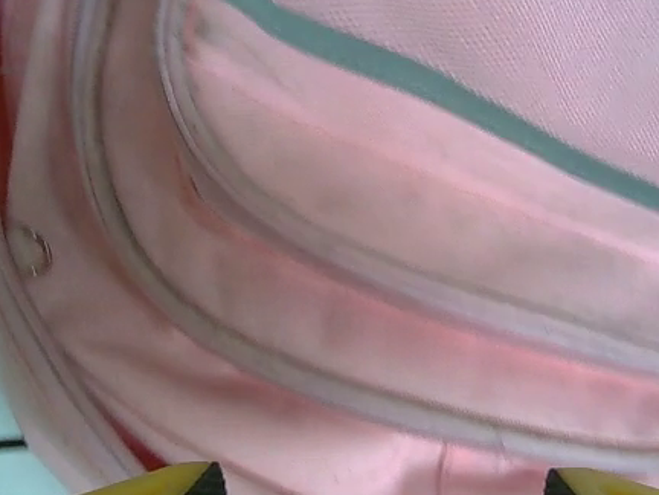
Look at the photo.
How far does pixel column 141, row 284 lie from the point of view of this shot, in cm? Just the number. 15.0
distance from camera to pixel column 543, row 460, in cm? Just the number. 16.5
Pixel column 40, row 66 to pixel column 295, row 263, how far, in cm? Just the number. 8.5
